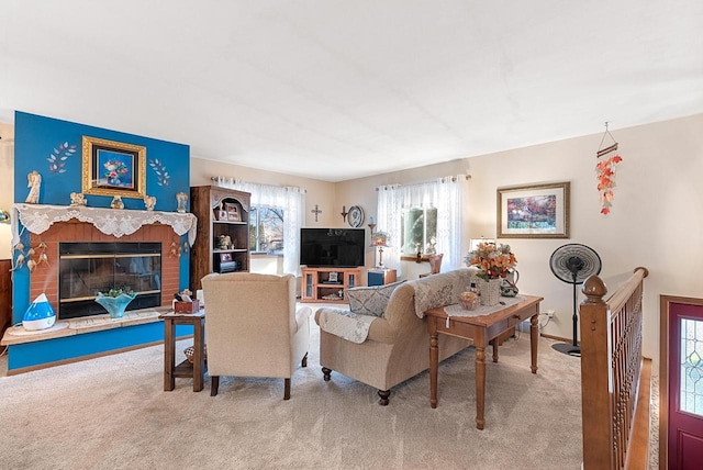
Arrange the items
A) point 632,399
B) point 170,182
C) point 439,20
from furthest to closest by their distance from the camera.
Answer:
point 170,182 → point 632,399 → point 439,20

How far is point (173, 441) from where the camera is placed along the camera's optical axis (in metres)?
1.95

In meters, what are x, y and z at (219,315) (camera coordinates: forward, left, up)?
(2.42, 0.99, -0.60)

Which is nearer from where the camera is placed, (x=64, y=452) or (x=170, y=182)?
(x=64, y=452)

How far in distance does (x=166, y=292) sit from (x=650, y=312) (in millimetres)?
5365

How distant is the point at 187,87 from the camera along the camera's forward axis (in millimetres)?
2508

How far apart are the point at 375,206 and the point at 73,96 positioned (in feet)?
14.2

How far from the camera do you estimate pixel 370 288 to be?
2.53 meters

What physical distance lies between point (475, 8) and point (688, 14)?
1.09m

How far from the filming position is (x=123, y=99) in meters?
2.75

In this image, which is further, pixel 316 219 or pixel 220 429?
pixel 316 219

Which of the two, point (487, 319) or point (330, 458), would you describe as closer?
point (330, 458)

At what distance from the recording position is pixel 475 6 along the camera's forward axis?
1600 mm

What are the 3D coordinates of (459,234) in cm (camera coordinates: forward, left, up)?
(462, -154, 1)

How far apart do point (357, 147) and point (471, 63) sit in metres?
2.13

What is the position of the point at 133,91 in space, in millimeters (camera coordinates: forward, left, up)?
(2598, 1748, 1149)

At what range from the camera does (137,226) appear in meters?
3.67

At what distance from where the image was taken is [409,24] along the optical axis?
175 centimetres

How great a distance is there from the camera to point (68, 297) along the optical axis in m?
3.43

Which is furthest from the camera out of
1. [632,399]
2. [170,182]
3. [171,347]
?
[170,182]

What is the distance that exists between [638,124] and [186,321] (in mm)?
4641

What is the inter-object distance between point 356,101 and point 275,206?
10.8 ft

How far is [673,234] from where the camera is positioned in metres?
3.11
